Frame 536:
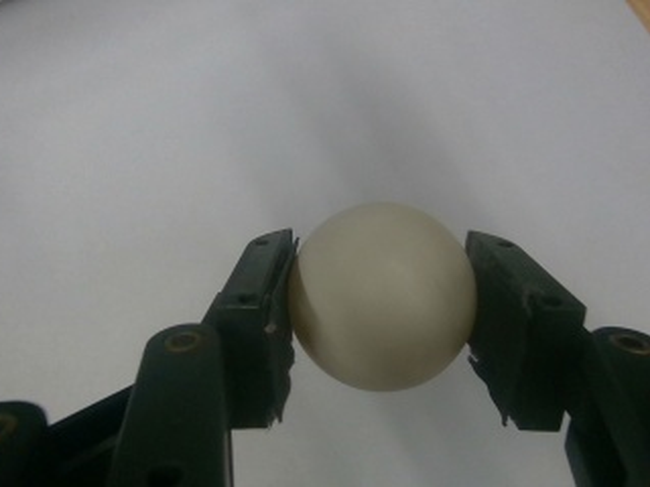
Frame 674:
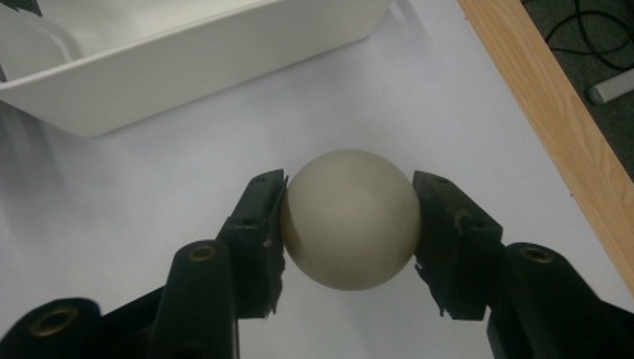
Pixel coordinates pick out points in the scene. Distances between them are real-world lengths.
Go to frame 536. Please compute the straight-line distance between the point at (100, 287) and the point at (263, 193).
Approx. 0.088 meters
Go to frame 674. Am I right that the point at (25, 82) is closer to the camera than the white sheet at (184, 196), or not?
Yes
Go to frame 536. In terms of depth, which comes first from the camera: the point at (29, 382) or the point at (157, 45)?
The point at (29, 382)
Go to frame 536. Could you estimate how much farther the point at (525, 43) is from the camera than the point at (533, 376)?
Approx. 0.182 meters
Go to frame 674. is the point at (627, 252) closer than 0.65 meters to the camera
Yes
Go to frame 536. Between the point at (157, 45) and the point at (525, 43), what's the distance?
Approx. 0.205 meters
